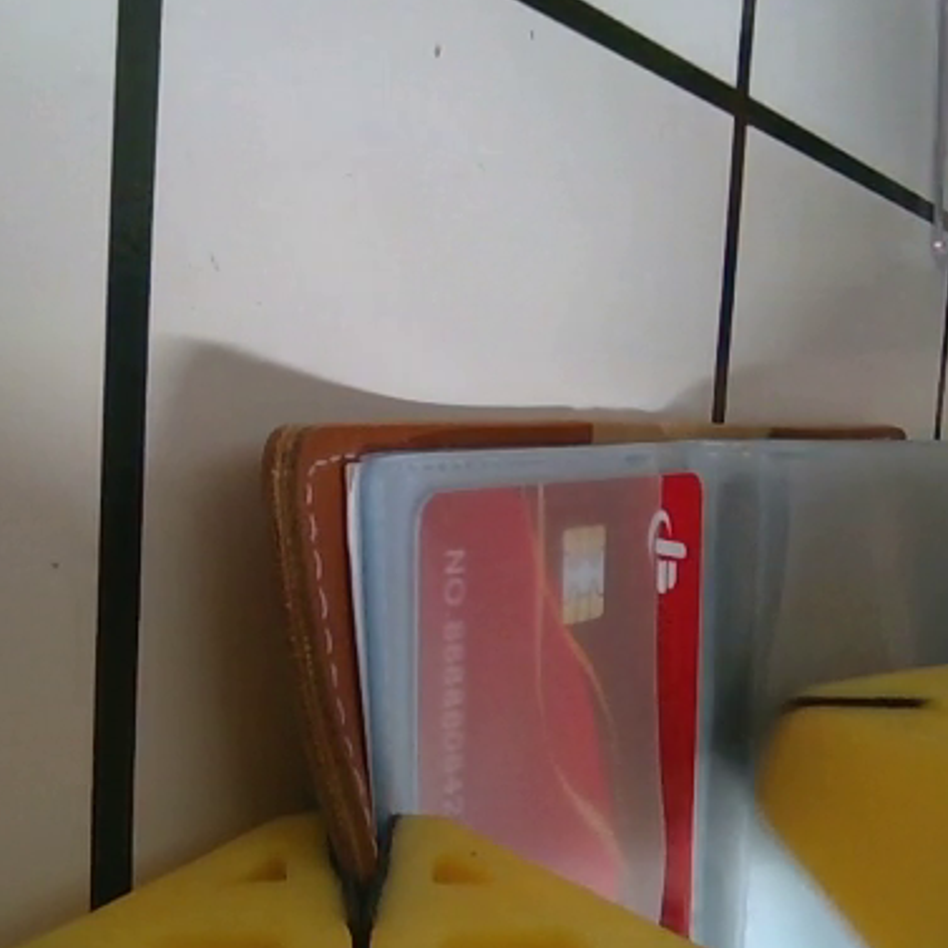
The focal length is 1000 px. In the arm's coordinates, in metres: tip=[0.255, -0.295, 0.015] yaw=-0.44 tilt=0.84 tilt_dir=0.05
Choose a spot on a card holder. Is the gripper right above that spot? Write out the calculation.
Card holder: at (315, 627)
Spot straight below the gripper: (305, 844)
Offset right in the picture ≈ -0.007 m
Offset up in the picture ≈ 0.025 m
Picture right, in the arm's axes = (cos(yaw), sin(yaw)) = (cos(-0.44), sin(-0.44)) = (0.905, -0.426)
Picture up, in the arm's axes = (-sin(yaw), cos(yaw)) = (0.426, 0.905)
Move = offset right × picture right + offset up × picture up = -0.007 × (0.905, -0.426) + 0.025 × (0.426, 0.905) = (0.004, 0.026) m
Goal = tip + move = (0.255, -0.295) + (0.004, 0.026) = (0.259, -0.269) m
Length of the move = √(0.004² + 0.026²) = 0.026 m
Lined up (within 0.02 m)? 0.026 ≥ 0.02, so no
